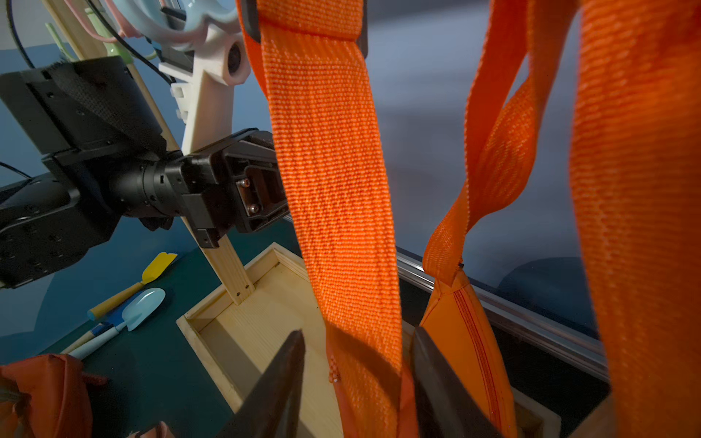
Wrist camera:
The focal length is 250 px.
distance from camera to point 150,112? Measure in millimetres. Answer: approximately 189 millimetres
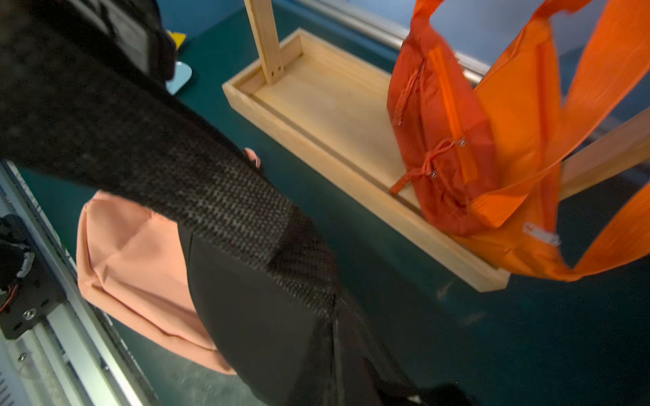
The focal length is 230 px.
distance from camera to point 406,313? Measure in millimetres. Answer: approximately 333 millimetres
